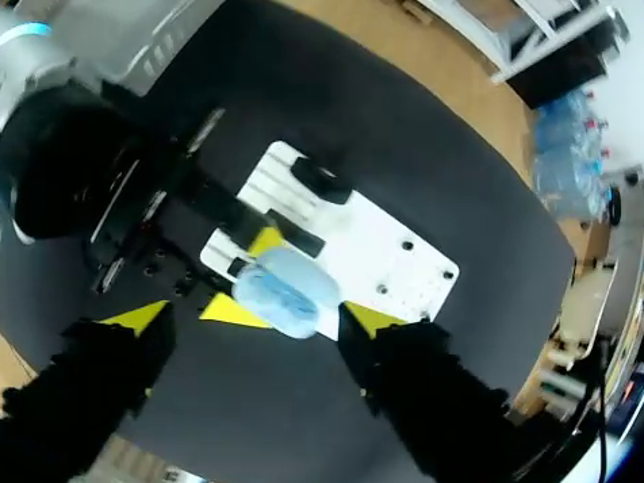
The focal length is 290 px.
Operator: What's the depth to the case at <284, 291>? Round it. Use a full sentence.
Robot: Looking through the camera, the case at <284, 291> is about 14 centimeters away.
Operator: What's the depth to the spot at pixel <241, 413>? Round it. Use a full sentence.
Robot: Looking through the camera, the spot at pixel <241, 413> is about 32 centimeters away.
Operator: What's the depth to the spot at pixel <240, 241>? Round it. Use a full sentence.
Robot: Looking through the camera, the spot at pixel <240, 241> is about 14 centimeters away.
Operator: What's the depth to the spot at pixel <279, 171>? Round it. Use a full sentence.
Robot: Looking through the camera, the spot at pixel <279, 171> is about 30 centimeters away.
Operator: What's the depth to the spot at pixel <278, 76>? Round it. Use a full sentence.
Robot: Looking through the camera, the spot at pixel <278, 76> is about 30 centimeters away.
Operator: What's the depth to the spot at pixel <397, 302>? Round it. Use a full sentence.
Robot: Looking through the camera, the spot at pixel <397, 302> is about 34 centimeters away.
